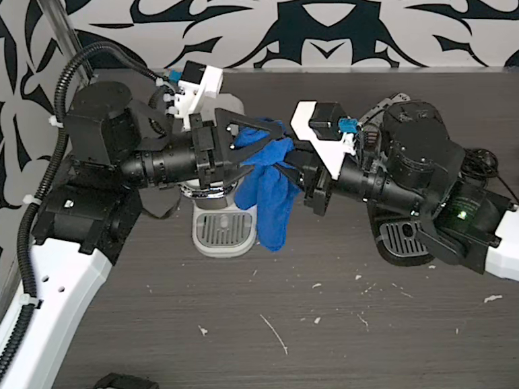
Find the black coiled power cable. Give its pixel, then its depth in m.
(478, 165), 1.025 m
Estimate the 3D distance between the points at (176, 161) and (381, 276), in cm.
50.4
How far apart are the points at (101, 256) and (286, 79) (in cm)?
79.1
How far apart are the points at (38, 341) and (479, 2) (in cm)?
103.0
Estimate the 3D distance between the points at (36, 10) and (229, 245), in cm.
64.5
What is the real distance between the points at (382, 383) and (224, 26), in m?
0.788
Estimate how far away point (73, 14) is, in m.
1.136
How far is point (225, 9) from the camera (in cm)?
113.7
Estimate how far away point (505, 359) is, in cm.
82.2
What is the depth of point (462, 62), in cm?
124.8
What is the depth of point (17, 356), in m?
0.415
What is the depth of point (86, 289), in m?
0.473
